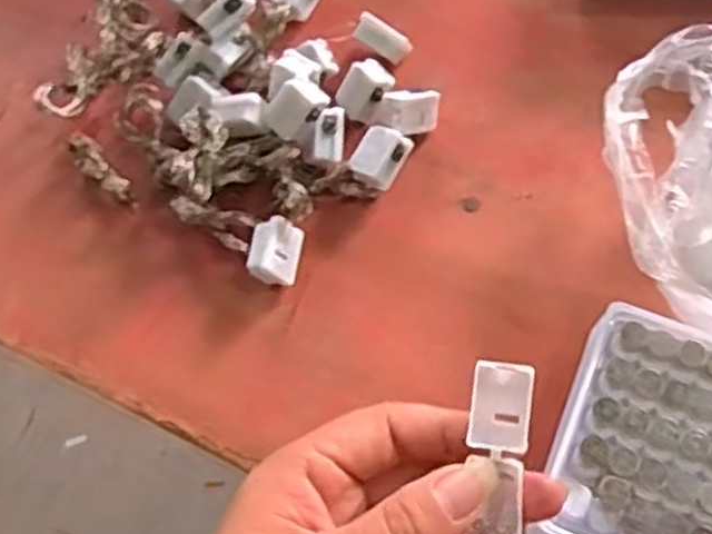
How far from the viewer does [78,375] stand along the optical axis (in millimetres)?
395

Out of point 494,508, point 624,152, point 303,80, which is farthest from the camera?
point 303,80

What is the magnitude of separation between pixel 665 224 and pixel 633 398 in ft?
0.229

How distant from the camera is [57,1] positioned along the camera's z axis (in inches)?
19.11

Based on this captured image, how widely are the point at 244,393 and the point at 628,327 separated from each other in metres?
0.165

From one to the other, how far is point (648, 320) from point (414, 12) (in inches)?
8.37

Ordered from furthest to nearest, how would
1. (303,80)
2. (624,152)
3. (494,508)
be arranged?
(303,80) > (624,152) > (494,508)

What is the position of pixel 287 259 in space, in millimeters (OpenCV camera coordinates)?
(-28, -4, 388)

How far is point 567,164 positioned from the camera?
1.314 ft

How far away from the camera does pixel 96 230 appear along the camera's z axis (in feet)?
1.379

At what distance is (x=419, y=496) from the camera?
0.265 meters

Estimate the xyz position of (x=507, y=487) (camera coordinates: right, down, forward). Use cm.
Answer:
(5.0, 7.0, 27.6)

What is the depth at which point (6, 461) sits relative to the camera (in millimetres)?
946

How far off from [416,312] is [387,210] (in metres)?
0.053

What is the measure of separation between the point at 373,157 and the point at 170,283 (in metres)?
0.108

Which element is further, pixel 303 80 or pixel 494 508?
pixel 303 80

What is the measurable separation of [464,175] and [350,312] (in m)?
0.084

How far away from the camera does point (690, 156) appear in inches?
13.07

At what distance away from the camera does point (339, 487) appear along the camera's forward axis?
0.284 m

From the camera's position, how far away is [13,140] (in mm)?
453

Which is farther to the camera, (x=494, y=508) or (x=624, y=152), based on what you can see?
(x=624, y=152)

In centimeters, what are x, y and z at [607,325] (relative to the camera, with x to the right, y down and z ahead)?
(10.3, 2.4, 33.8)
